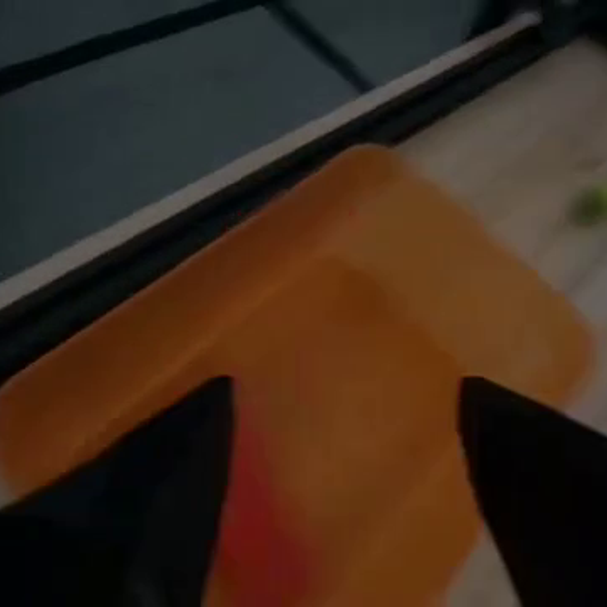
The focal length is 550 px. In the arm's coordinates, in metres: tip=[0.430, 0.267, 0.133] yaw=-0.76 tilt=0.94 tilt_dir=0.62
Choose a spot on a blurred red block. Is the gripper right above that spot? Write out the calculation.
Blurred red block: pixel (257, 526)
Where the gripper would land: (249, 524)
Error right in the picture ~ 0.004 m
Error up in the picture ~ -0.001 m
Picture right, in the arm's axes = (cos(yaw), sin(yaw)) = (cos(-0.76), sin(-0.76)) = (0.725, -0.689)
Picture up, in the arm's axes = (-sin(yaw), cos(yaw)) = (0.689, 0.725)
Move = error right * picture right + error up * picture up = 0.004 * (0.725, -0.689) + (-0.001) * (0.689, 0.725) = (0.002, -0.003) m
Target = tip + move = (0.430, 0.267) + (0.002, -0.003) = (0.432, 0.264) m
Length of the move = sqrt(0.002**2 + (-0.003)**2) = 0.004 m
Lined up (within 0.02 m)? 0.004 < 0.02, so yes
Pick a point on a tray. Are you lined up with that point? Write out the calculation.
Tray: pixel (430, 339)
Where the gripper would land: (249, 524)
Error right in the picture ~ 0.083 m
Error up in the picture ~ 0.087 m
Picture right, in the arm's axes = (cos(yaw), sin(yaw)) = (cos(-0.76), sin(-0.76)) = (0.725, -0.689)
Picture up, in the arm's axes = (-sin(yaw), cos(yaw)) = (0.689, 0.725)
Move = error right * picture right + error up * picture up = 0.083 * (0.725, -0.689) + 0.087 * (0.689, 0.725) = (0.120, 0.006) m
Target = tip + move = (0.430, 0.267) + (0.120, 0.006) = (0.550, 0.273) m
Length of the move = sqrt(0.120**2 + 0.006**2) = 0.120 m
Lined up (within 0.02 m)? 0.120 >= 0.02, so no
